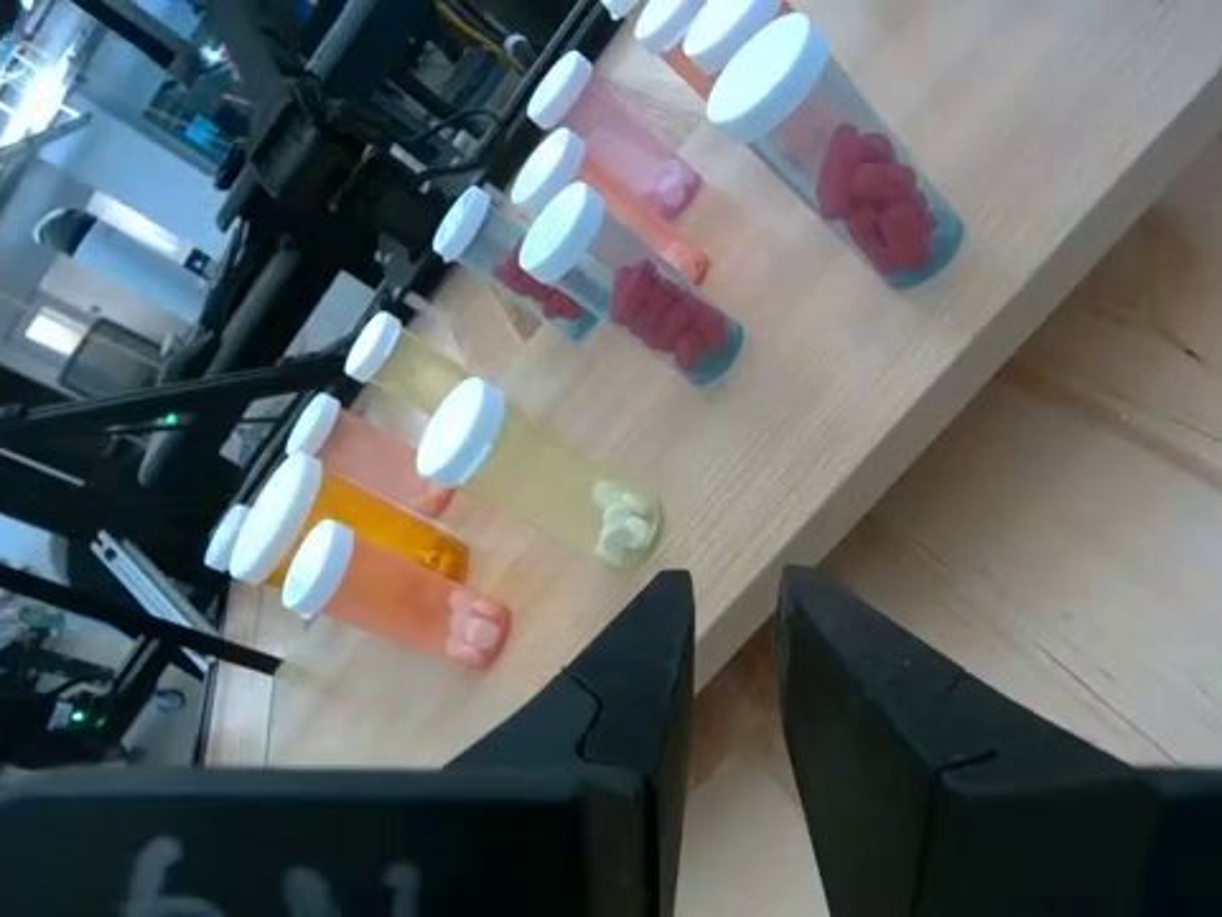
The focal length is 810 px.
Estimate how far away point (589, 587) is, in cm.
24.5
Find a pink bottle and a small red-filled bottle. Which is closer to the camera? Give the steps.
Pink bottle: at (576, 103), depth ~ 27.0 cm
Small red-filled bottle: at (355, 584), depth ~ 23.3 cm
Compare the depths: 23.3 < 27.0
Closer: small red-filled bottle
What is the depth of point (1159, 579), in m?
0.16
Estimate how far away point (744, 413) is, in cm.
22.4
